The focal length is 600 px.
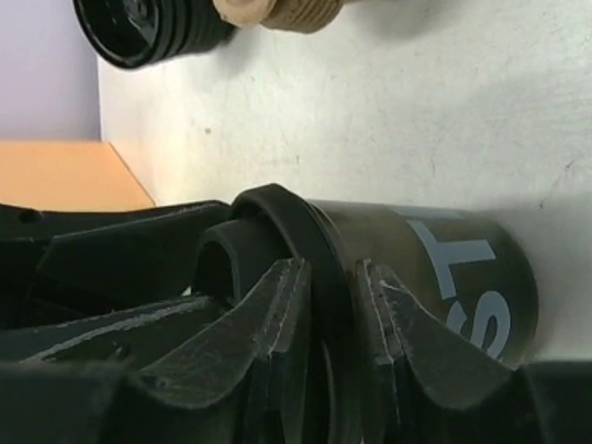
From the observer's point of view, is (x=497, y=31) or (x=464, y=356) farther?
(x=497, y=31)

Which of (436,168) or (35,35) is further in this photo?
(35,35)

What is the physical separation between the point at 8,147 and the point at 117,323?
0.607 meters

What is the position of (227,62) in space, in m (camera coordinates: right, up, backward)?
(-0.050, 0.117, -0.436)

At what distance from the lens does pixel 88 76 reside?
84.8 cm

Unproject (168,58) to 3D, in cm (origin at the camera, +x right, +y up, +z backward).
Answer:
(-8.6, 11.1, -40.2)

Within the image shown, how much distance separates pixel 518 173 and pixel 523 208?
0.042 ft

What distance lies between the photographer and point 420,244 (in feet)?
0.578

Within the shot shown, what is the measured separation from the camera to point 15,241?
221 millimetres

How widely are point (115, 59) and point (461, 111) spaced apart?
0.264 meters

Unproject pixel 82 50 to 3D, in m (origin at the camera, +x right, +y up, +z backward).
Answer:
(-0.300, 0.241, -0.843)

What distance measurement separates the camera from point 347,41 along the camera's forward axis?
0.991 feet

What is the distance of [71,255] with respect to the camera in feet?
0.734

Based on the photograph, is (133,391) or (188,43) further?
(188,43)

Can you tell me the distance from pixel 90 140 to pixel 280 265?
0.774 metres

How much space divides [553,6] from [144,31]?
11.26 inches

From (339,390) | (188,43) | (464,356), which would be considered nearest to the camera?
(464,356)

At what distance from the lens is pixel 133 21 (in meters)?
0.408

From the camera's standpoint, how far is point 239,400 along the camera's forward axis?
6.6 centimetres

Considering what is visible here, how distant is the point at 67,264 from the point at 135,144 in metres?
0.463

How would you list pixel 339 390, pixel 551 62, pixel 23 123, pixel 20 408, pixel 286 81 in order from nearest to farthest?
pixel 20 408
pixel 339 390
pixel 551 62
pixel 286 81
pixel 23 123

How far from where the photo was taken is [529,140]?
208 millimetres

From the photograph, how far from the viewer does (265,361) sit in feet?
0.282
